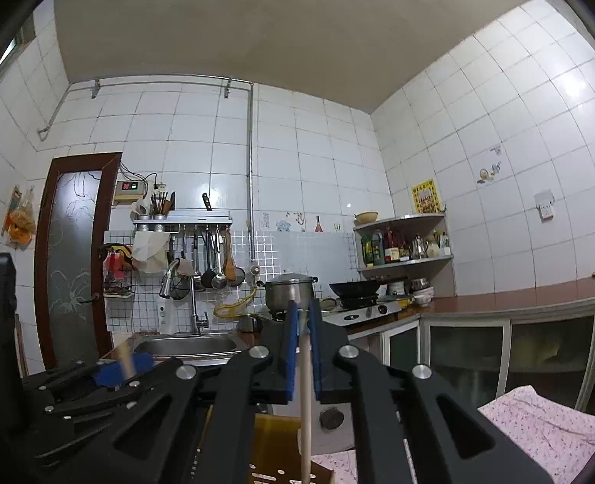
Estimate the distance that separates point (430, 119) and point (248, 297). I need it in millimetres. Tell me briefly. As the crow flies, point (430, 119) to point (248, 297) is 1987 mm.
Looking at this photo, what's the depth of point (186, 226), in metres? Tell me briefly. The depth of point (186, 226) is 1.239 m.
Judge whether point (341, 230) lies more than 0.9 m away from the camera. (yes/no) Yes
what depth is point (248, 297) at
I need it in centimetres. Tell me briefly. The distance between the lens and point (248, 297) is 134.0 cm.
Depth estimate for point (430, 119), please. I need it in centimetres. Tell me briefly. The distance from the camera to point (430, 119) is 160.4 cm.
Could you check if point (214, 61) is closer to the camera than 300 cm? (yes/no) Yes
